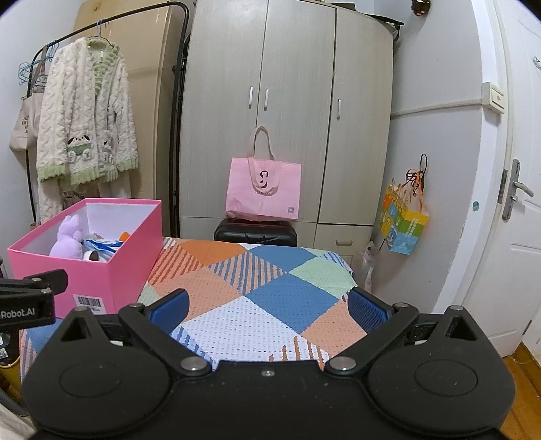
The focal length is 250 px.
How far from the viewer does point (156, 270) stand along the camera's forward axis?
45.6cm

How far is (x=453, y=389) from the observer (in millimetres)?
36

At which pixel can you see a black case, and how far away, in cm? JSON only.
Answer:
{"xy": [255, 234], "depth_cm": 106.0}

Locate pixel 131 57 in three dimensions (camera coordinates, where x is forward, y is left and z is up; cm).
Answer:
(96.3, 73.5, 96.1)

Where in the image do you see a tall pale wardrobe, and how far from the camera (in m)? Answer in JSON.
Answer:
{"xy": [287, 112], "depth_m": 1.088}

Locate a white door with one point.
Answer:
(521,190)

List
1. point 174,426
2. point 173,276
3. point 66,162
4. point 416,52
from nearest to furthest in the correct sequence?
point 174,426, point 173,276, point 66,162, point 416,52

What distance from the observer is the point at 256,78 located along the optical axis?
39.77 inches

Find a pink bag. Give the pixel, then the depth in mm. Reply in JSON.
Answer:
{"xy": [264, 190], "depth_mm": 1090}

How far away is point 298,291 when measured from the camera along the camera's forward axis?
0.444 metres

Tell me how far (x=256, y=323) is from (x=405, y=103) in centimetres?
128.1

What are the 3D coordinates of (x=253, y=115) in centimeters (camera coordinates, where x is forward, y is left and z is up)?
(107.9, 6.6, 55.0)

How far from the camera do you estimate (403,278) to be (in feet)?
3.379

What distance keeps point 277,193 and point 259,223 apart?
159mm

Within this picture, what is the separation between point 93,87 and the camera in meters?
0.735

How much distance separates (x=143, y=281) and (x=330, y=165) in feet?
3.463

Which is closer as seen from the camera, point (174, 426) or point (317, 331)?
point (174, 426)

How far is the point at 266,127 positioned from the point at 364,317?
113.5 cm

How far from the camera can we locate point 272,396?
4.7 centimetres

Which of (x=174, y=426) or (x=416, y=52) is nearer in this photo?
(x=174, y=426)

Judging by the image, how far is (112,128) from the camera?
3.164 feet
